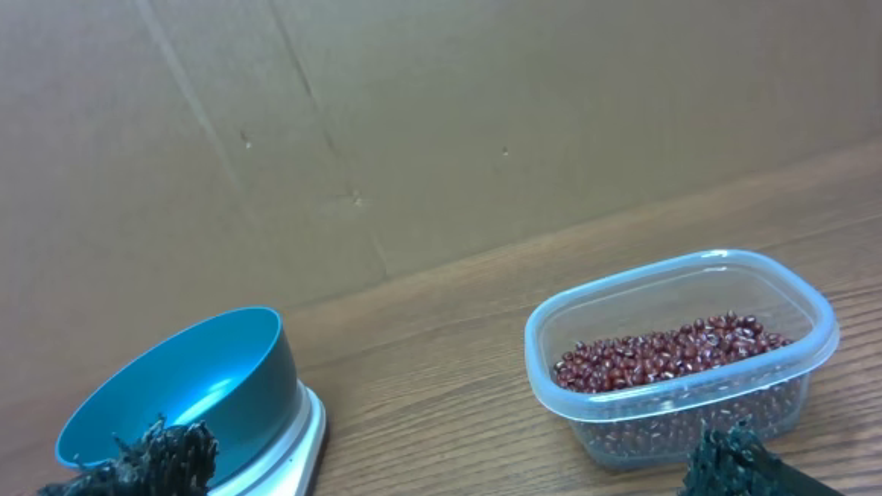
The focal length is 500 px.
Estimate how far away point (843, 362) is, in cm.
30.6
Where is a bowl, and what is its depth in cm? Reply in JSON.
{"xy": [636, 425], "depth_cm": 25.8}
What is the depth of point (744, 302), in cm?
32.0
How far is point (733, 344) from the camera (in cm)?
29.4
